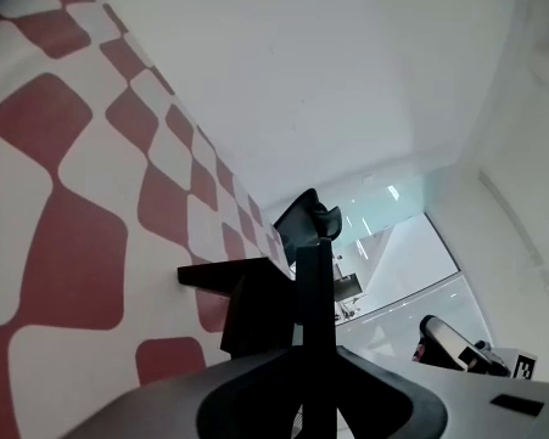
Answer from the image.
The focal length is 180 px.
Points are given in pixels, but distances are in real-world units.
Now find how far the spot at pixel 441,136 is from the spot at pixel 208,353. 1.818m.
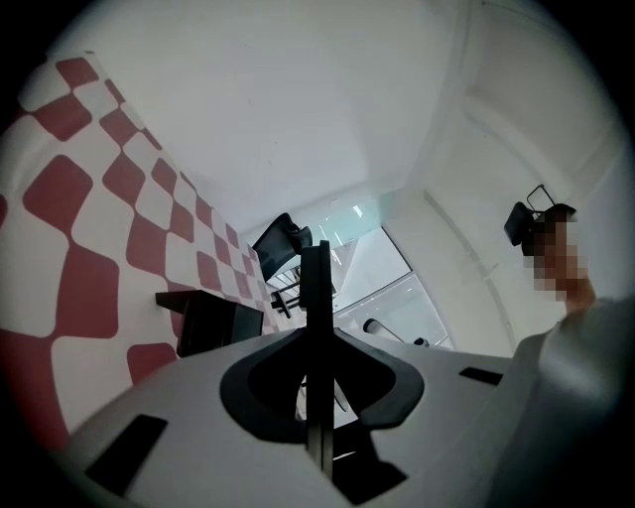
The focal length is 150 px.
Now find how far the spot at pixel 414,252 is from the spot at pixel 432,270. 0.392m.
